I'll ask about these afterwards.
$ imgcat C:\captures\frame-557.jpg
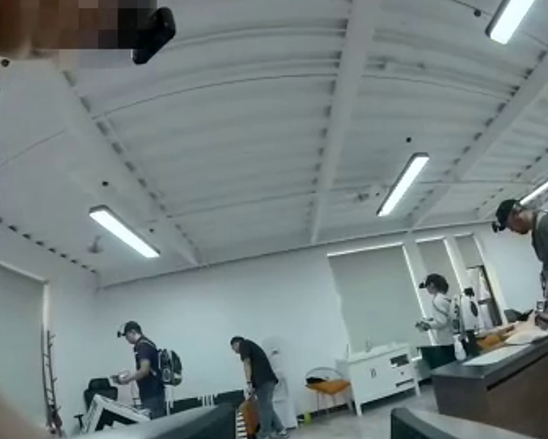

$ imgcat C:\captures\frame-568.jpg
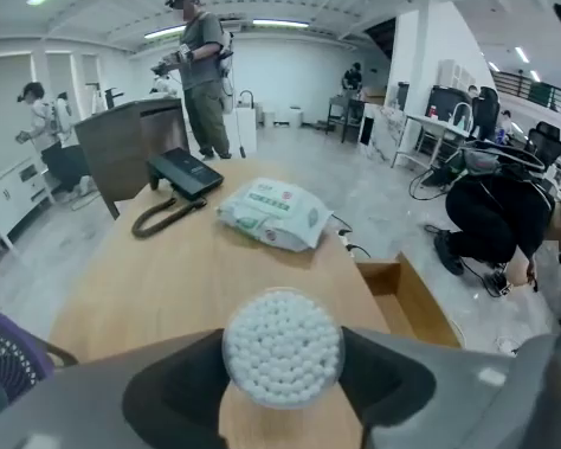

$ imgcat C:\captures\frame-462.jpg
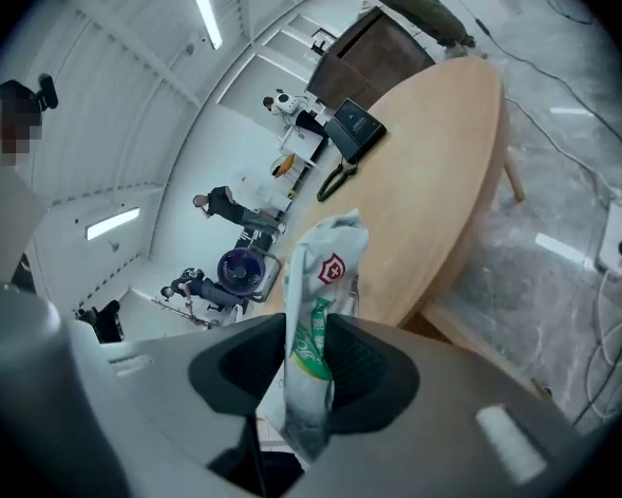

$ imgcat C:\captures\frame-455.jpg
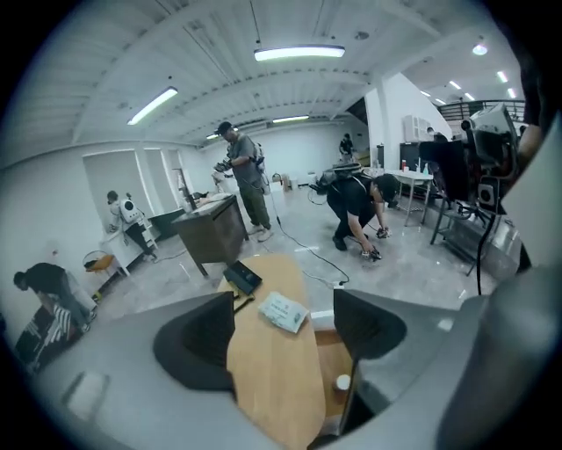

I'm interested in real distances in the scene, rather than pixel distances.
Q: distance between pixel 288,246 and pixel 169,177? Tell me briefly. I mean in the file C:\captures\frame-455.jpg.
~14.1 feet
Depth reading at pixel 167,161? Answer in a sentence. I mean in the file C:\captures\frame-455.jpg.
It's 10.2 feet away.
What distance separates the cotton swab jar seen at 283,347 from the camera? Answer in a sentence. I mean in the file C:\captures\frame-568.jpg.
That's 0.2 feet.
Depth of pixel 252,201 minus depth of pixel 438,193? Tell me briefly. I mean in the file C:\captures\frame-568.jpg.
Roughly -4.7 feet.
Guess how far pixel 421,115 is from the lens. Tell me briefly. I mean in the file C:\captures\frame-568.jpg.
6.3 feet from the camera.
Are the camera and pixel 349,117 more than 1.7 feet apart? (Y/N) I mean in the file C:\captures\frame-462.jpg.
N.
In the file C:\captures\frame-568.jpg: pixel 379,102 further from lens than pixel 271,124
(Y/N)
N.
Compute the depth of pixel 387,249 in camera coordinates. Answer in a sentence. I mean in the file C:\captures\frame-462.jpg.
It's 0.6 feet away.
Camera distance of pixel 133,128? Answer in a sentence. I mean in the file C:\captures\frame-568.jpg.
Pixel 133,128 sits about 2.4 feet away.
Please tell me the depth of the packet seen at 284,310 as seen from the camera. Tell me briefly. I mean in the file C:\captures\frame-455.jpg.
1.6 feet or so.
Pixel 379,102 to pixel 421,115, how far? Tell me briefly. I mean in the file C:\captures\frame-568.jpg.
About 4.3 feet.
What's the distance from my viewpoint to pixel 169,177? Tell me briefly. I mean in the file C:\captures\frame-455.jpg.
Looks like 10.7 feet.
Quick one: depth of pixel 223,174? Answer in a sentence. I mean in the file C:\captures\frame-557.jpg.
It's roughly 8.4 feet from the lens.
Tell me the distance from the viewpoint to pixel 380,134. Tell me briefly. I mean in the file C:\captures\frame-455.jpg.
Somewhere near 7.4 feet.
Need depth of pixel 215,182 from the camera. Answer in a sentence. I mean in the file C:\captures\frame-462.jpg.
It's roughly 9.4 feet from the lens.
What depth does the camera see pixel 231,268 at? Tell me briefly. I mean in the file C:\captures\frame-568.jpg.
Depth: 0.9 feet.
